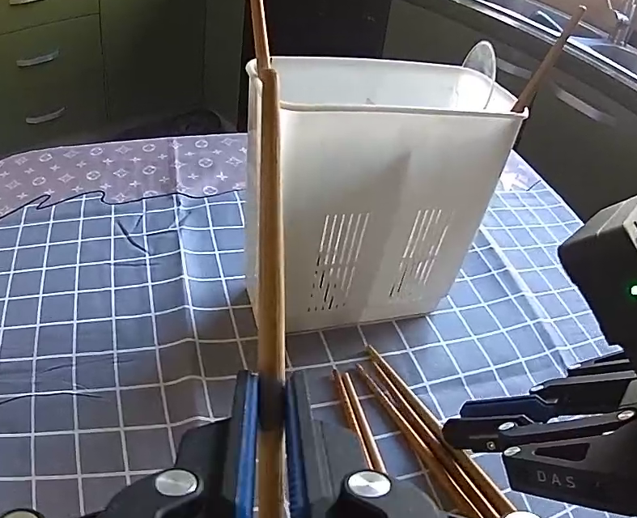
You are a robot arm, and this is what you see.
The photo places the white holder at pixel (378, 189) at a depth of 24.9 cm.
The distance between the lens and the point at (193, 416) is 26.1 cm.
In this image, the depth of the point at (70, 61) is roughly 146.2 cm.
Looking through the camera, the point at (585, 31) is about 101.9 cm away.
